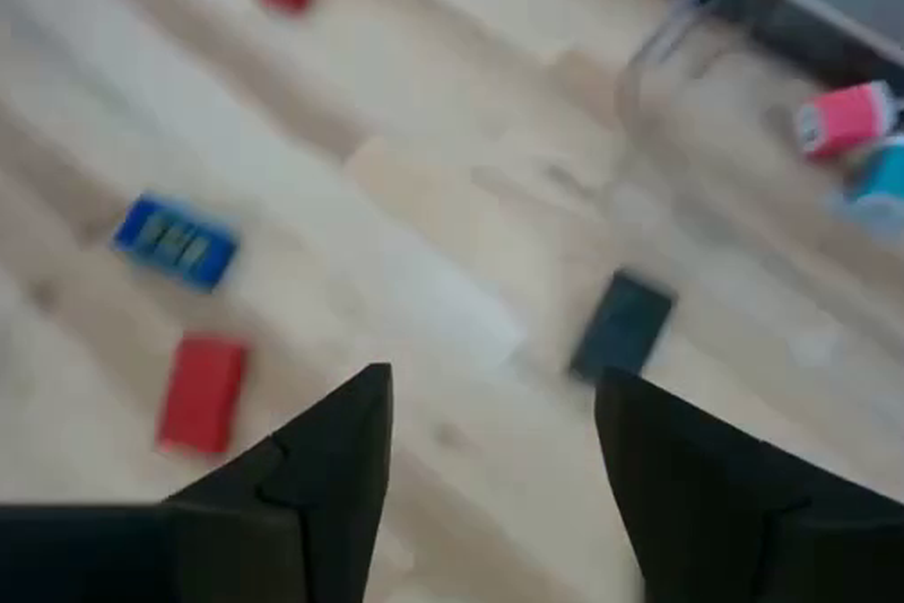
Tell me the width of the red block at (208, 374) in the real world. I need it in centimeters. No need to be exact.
4

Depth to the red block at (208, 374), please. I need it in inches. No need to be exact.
12

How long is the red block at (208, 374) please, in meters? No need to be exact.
0.06

